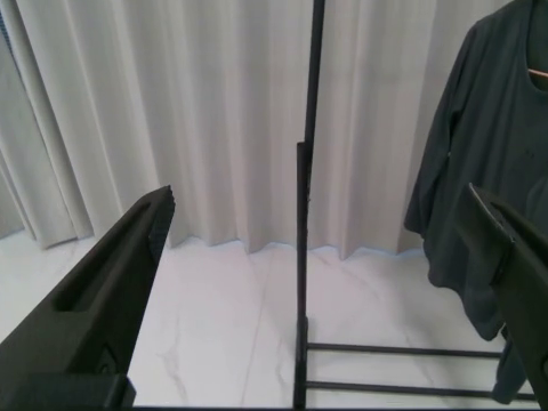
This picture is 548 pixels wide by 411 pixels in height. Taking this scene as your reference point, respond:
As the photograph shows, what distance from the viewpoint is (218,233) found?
1.72 m

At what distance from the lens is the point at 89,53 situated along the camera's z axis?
1.30 m

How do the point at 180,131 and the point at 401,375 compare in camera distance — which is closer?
the point at 401,375

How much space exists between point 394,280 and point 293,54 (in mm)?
973

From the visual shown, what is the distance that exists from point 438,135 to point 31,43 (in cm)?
139.2

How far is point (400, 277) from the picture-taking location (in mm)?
1530

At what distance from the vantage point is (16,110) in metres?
1.45

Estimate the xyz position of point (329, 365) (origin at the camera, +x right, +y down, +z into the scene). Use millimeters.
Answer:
(179, 515, 1176)

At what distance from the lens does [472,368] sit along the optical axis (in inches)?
45.27

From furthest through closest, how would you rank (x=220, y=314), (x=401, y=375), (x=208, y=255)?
(x=208, y=255) > (x=220, y=314) > (x=401, y=375)

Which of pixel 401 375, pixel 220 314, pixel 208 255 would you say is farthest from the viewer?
pixel 208 255

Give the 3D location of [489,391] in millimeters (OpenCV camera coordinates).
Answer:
(649, 559, 1077)

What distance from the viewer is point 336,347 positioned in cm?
122.5

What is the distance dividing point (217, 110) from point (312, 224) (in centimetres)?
64.4

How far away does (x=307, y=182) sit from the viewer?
819mm

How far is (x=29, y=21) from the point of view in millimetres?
1264

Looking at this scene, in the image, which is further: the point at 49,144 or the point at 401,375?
the point at 49,144

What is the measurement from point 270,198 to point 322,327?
1.977 ft

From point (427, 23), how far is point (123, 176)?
1.28 metres

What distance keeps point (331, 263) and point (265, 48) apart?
918mm

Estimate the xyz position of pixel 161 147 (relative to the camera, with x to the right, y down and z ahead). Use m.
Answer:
(-0.450, -0.233, 1.501)

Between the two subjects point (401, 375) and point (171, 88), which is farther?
point (171, 88)

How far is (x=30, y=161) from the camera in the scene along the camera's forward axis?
1.55 meters
